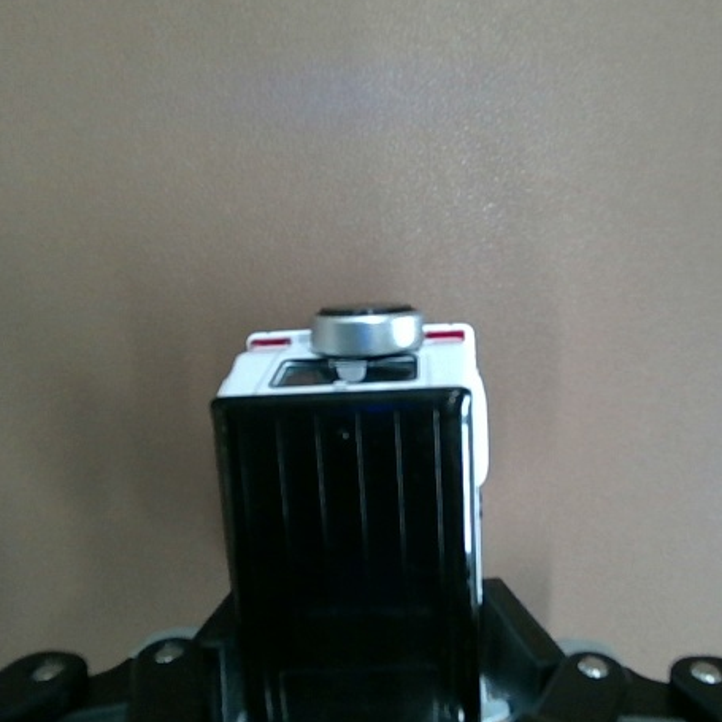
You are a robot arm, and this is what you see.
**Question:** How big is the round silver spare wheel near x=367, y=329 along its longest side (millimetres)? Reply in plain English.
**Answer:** About 21 mm.

